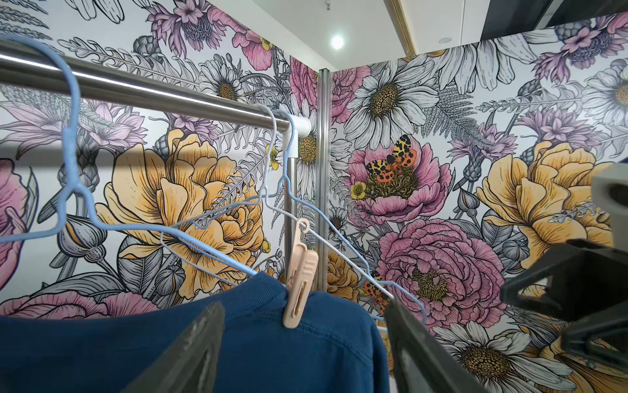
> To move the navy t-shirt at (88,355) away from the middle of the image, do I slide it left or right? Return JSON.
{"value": "left"}
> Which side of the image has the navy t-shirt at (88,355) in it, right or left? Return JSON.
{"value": "left"}
